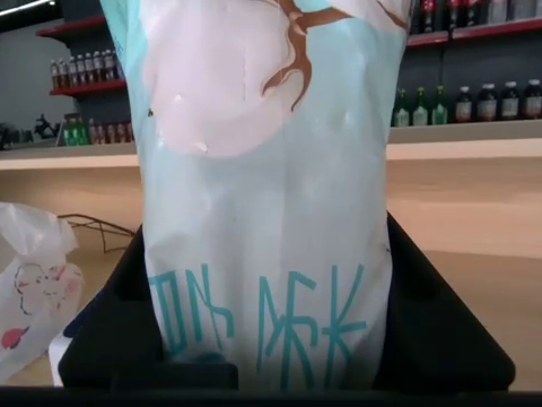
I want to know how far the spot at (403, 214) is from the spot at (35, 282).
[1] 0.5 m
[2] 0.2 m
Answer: [1]
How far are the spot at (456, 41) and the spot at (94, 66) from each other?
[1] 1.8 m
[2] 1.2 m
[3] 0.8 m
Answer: [1]
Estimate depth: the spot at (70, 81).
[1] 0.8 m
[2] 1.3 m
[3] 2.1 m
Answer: [3]
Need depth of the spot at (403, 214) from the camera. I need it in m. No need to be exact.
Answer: 0.5 m.
